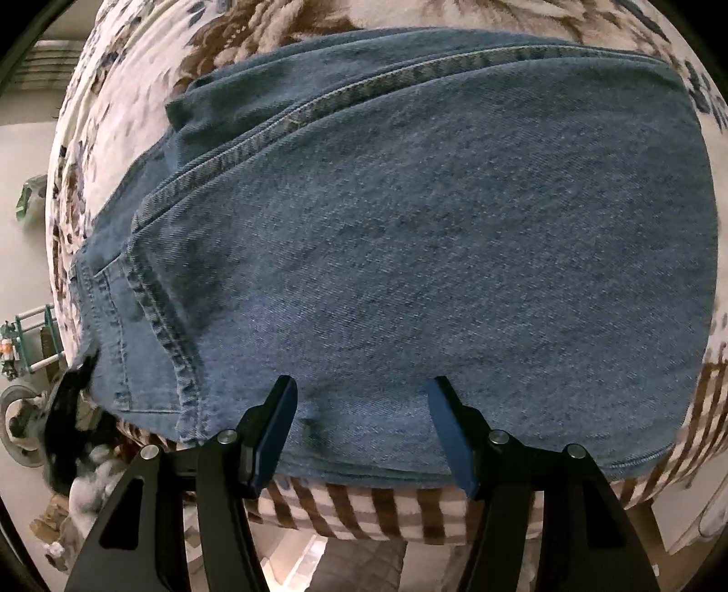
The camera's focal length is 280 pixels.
Guess how far the point at column 541, row 250 is from the lens. Report lengths in centimetres. Round it. Answer in JSON.

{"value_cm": 10}

the depth at the pants seen at column 432, row 227? Report lengths in centimetres. Round it. Answer in JSON.

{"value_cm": 11}

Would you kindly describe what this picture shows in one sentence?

A black two-fingered gripper is held over a folded blue denim garment lying on patterned fabric, with some household clutter visible off to the left.

Estimate how far the point at column 541, row 250 lies from the pants seen at column 432, row 227 in the physical scene. Report lengths in centimetres. Round it. Answer in JSON.

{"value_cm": 5}

Camera-wise, the point at column 533, row 270 or the point at column 189, row 236, which is closer? Answer in JSON.

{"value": "point at column 533, row 270"}

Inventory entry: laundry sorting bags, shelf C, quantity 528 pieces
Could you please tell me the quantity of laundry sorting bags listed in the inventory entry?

528 pieces

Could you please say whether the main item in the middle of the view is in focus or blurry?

Mostly in focus

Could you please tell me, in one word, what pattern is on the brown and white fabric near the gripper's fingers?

Checked

